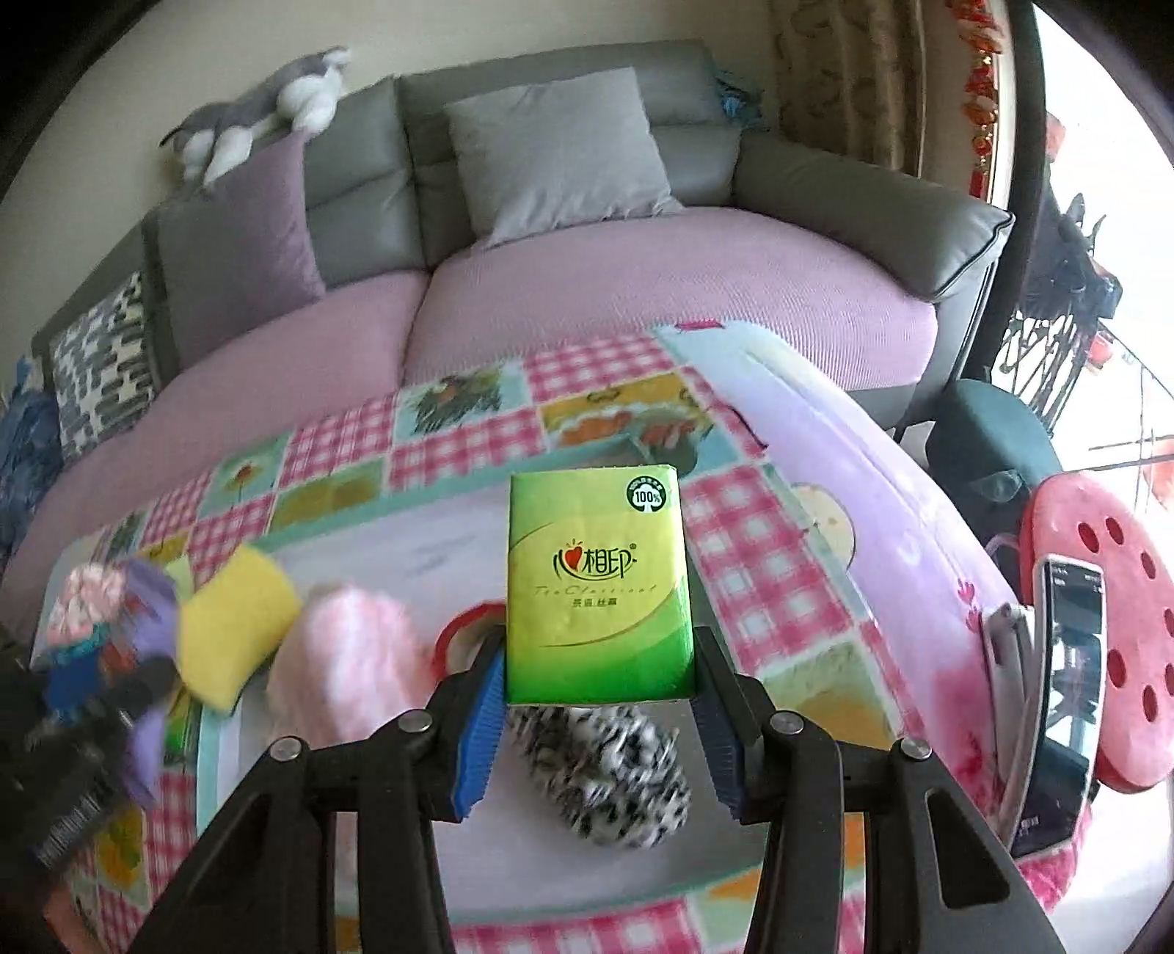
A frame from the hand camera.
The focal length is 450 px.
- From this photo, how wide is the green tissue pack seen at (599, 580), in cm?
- 4.6 cm
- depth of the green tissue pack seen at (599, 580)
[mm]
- 112 mm
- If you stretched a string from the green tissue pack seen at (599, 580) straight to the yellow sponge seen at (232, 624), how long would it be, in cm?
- 23.4 cm
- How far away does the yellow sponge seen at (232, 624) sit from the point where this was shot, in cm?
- 19.7 cm
